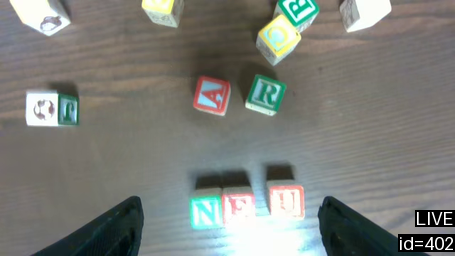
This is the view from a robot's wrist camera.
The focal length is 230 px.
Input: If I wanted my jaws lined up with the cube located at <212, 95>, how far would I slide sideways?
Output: Left 1.5 centimeters
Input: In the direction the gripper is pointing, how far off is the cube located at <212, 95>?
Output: 13.5 centimeters
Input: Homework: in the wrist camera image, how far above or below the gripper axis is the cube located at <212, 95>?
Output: Up 0.5 centimeters
